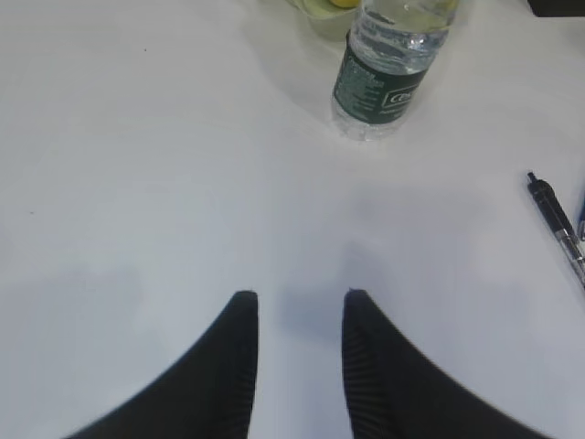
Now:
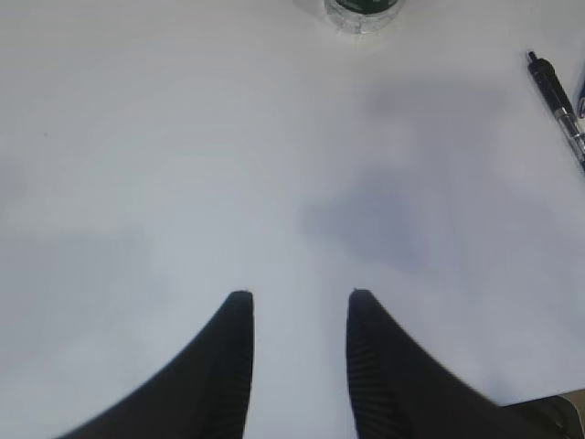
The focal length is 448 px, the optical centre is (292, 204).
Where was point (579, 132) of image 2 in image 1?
[582, 255]
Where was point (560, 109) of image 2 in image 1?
[562, 230]
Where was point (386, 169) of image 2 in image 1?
[385, 277]
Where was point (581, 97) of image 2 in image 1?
[581, 220]
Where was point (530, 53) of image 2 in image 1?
[530, 174]
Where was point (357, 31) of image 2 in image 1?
[361, 138]
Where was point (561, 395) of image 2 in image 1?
out of view
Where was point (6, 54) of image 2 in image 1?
[7, 129]
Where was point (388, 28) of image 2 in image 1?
[391, 138]
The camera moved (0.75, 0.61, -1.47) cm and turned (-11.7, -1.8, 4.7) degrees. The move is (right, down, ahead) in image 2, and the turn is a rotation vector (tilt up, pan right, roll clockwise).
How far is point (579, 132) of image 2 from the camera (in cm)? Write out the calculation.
Same point in image 1: (582, 255)
Lens distortion: small
Without the rotation = (582, 255) rotated by (11.7, 1.8, -4.7) degrees = (603, 138)
Disparity in x = 603 - 579 = 24 px
Pixels from centre = 603 - 292 = 311 px
Depth = (focal length * move right - pixels from centre * move ahead) / disparity = (448 * 0.75 - 311 * (-1.47)) / 24 = (336 - (-457.17)) / 24 = 793.17 / 24 = 33.0 cm
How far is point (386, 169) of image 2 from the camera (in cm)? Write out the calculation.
Same point in image 1: (385, 277)
Lens distortion: small
Without the rotation = (385, 277) rotated by (11.7, 1.8, -4.7) degrees = (401, 177)
Disparity in x = 401 - 386 = 15 px
Pixels from centre = 401 - 292 = 109 px
Depth = (focal length * move right - pixels from centre * move ahead) / disparity = (448 * 0.75 - 109 * (-1.47)) / 15 = (336 - (-160.23)) / 15 = 496.23 / 15 = 33.1 cm
